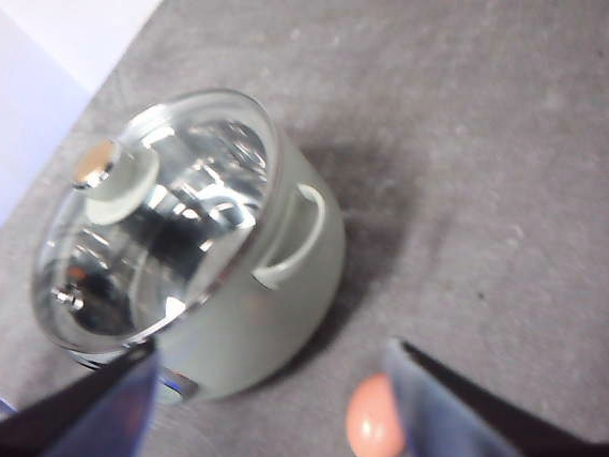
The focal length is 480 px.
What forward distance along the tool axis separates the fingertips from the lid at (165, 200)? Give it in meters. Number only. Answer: 0.345
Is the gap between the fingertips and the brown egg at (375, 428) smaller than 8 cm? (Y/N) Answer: N
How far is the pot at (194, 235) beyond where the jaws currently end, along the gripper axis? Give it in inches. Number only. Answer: 13.8
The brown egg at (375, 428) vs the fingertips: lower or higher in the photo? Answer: lower
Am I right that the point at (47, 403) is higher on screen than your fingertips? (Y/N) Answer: N
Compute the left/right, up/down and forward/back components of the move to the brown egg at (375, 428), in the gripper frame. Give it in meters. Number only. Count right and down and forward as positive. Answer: [0.065, 0.144, 0.134]
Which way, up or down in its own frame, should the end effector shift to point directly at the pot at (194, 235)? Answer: down
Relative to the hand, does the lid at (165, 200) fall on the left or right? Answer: left
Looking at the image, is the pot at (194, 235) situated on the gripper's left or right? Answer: left
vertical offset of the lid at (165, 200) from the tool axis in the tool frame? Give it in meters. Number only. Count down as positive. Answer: 0.048
